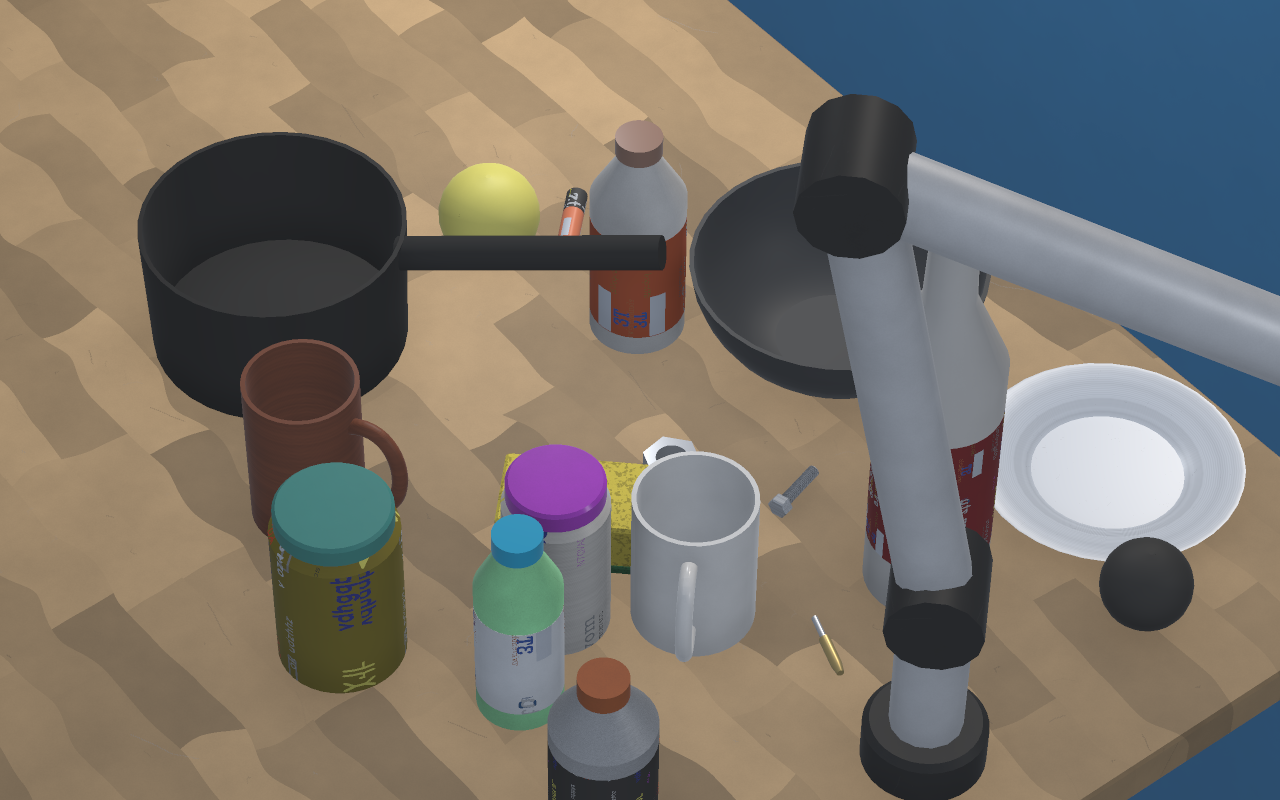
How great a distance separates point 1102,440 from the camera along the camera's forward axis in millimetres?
2461

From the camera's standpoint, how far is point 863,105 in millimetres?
1961

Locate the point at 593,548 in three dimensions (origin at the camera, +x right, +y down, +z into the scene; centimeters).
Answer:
(-2.7, 8.7, 227.5)

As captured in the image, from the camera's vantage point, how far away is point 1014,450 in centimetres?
244.7

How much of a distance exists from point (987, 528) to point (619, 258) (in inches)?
11.28

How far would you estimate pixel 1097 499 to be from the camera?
2426mm

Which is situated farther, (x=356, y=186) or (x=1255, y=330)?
(x=356, y=186)

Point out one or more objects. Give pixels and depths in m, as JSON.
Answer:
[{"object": "bottle", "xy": [603, 738], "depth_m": 2.165}]

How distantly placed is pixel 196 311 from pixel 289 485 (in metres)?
0.201

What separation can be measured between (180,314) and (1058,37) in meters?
0.760

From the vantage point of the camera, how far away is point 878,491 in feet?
6.940

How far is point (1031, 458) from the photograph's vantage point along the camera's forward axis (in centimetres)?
244.9

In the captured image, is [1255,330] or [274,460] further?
[274,460]

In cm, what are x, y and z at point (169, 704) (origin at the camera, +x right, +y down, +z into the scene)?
(-27.9, 18.0, 231.0)

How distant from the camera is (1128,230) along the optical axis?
289.2 cm

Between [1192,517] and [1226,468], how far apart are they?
0.047m

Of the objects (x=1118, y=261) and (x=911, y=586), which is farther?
(x=911, y=586)

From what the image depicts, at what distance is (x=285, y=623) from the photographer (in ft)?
7.500
